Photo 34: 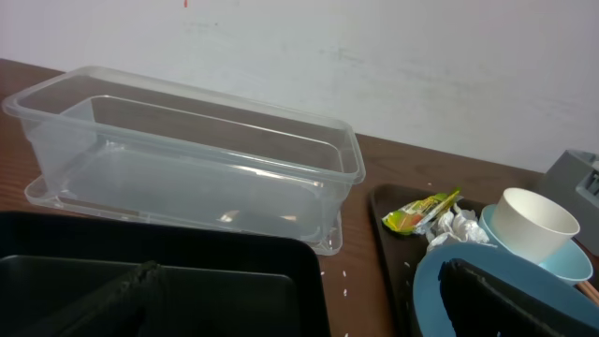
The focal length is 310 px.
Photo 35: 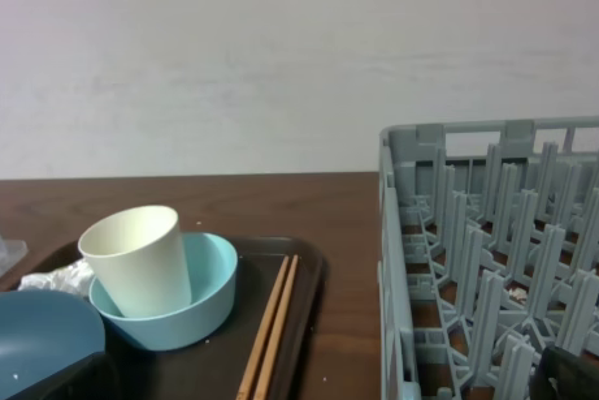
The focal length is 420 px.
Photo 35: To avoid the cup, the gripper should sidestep right.
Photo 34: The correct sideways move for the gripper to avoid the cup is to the left.
